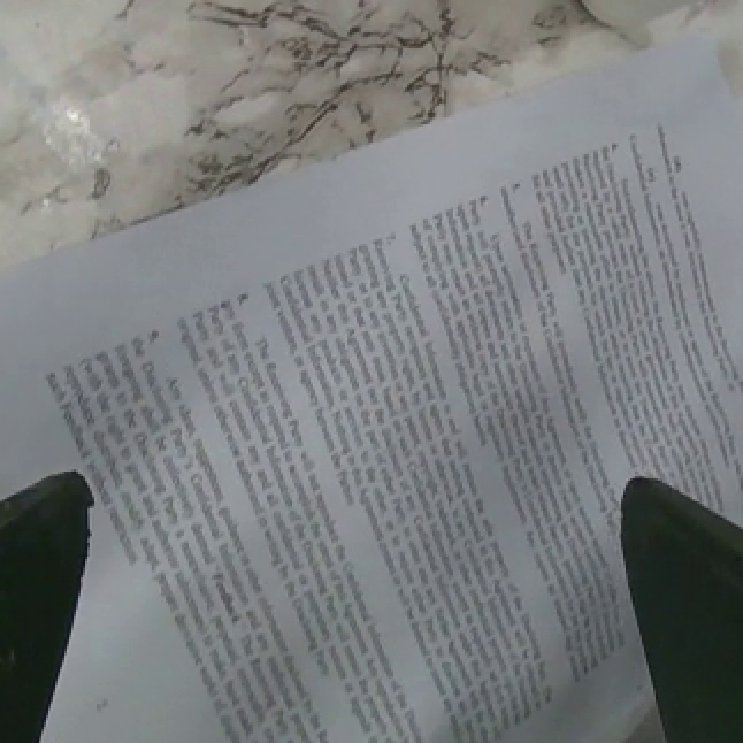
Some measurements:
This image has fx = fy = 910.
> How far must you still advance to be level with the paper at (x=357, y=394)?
The gripper's remaining advance to be level with the paper at (x=357, y=394) is 3.1 inches.
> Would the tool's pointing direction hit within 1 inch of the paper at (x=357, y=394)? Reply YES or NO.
NO
